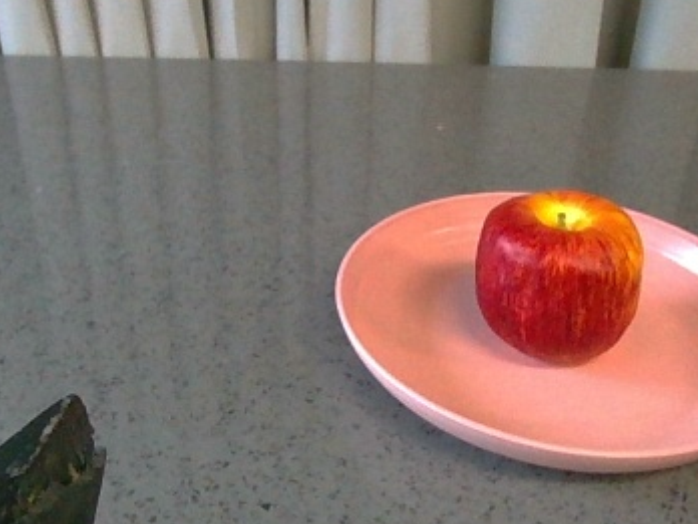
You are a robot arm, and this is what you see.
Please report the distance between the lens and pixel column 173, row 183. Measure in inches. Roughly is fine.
It's about 20 in away.
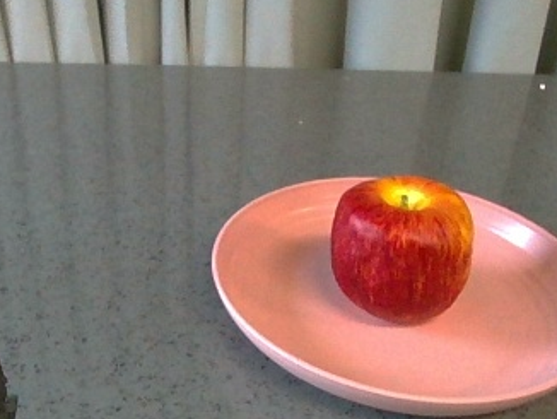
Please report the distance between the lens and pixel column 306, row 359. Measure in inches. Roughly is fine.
It's about 13 in away.
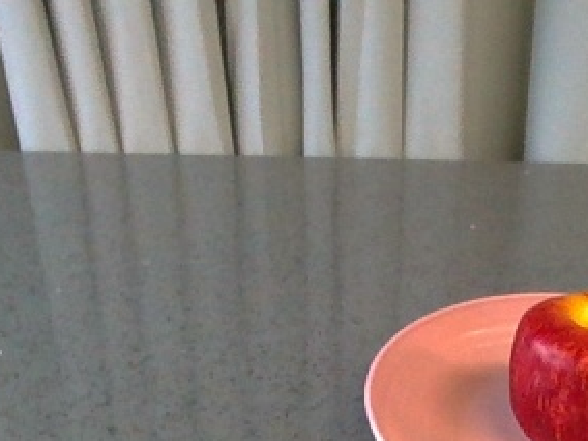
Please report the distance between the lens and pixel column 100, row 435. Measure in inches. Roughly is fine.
It's about 15 in away.
